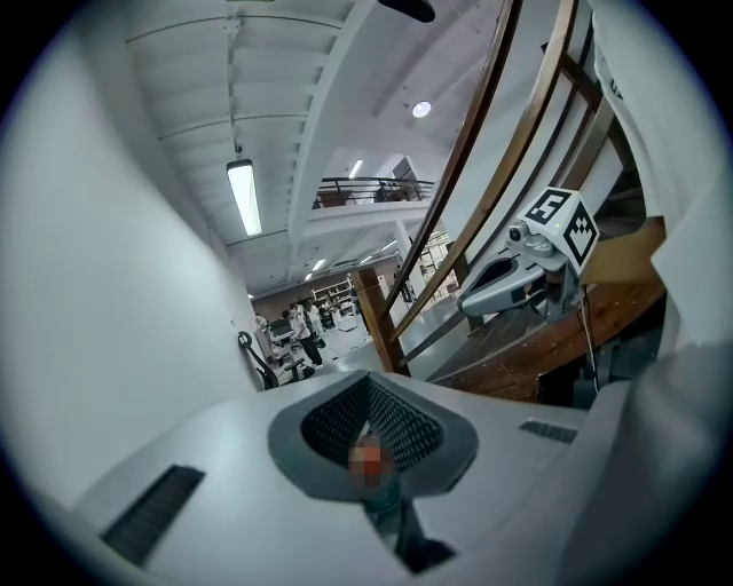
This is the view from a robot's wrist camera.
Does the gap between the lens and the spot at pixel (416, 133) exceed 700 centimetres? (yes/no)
No.
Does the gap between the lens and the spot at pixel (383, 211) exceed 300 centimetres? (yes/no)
Yes.
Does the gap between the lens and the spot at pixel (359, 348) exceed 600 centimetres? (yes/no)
No.
